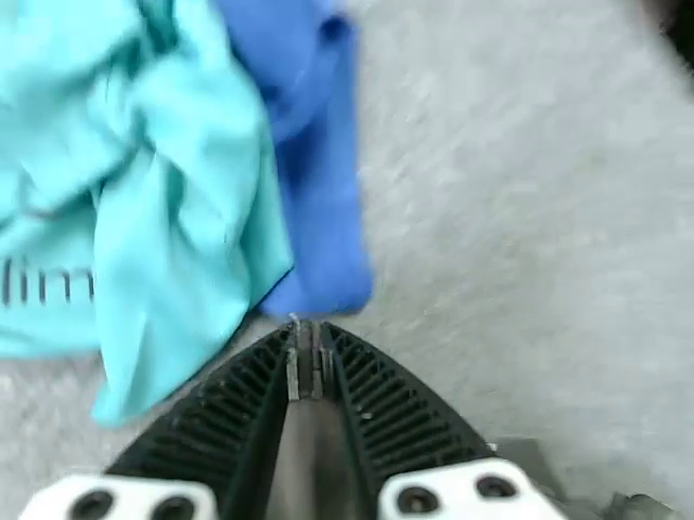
Input: the depth at the spot at (420, 464) in inches? No need to be exact.
Output: 3 inches
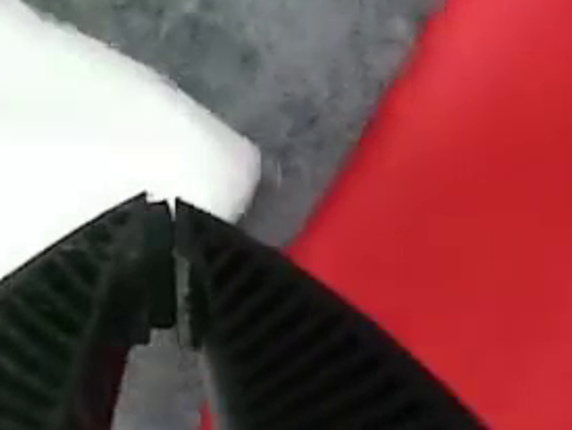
Input: the depth at the spot at (76, 232) in inches? No need to be exact.
Output: 5 inches
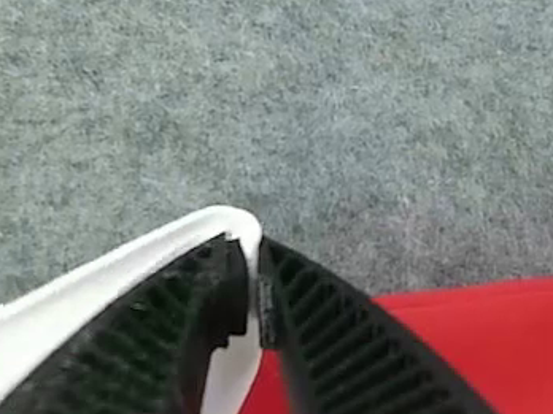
Input: the depth at the spot at (412, 124) in inches? No need to be exact.
Output: 8 inches
